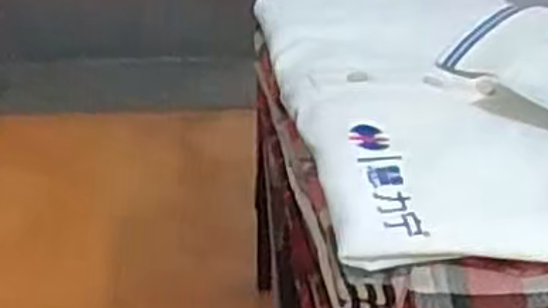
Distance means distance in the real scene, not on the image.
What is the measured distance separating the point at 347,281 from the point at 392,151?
77mm

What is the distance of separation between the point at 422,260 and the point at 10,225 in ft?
3.66

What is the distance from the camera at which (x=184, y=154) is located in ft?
4.83

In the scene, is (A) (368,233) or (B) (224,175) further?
(B) (224,175)

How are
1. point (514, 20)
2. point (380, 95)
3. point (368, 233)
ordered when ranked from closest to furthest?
point (368, 233) < point (380, 95) < point (514, 20)

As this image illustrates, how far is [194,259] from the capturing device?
135.1 centimetres

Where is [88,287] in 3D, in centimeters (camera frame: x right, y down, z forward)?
(-29.3, 21.1, 139.6)

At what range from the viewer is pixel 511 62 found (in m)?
0.61

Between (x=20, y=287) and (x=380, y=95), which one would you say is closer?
(x=380, y=95)

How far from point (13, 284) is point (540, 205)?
1116mm

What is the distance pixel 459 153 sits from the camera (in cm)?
51.2

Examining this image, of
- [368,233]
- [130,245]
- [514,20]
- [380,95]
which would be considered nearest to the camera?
[368,233]

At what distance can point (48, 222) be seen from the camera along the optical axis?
4.712 ft

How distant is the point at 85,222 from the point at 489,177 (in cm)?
101.5

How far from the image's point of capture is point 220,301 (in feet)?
4.37

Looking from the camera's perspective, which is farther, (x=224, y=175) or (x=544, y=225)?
(x=224, y=175)

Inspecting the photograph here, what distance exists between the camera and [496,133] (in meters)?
0.53

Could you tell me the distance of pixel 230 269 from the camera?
1.34 metres

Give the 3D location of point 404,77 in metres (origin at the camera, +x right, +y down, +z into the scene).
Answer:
(0.082, -0.049, 0.573)

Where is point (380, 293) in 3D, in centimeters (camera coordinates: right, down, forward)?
(5.7, 7.5, 48.5)

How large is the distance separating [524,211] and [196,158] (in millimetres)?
1017

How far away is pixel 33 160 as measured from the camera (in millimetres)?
1471
